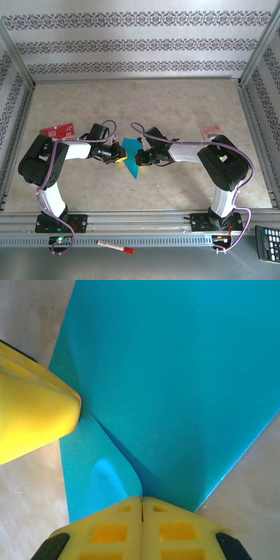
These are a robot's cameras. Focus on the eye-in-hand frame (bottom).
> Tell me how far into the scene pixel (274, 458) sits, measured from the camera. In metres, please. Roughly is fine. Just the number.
0.07
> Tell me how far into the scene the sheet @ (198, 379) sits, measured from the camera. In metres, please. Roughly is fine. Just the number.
0.08
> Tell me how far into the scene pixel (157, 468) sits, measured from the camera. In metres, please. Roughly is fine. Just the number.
0.09
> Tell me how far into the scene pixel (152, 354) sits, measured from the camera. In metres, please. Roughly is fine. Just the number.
0.09
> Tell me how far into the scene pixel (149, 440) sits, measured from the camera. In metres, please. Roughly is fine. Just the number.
0.09
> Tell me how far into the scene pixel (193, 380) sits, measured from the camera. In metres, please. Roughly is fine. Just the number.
0.08
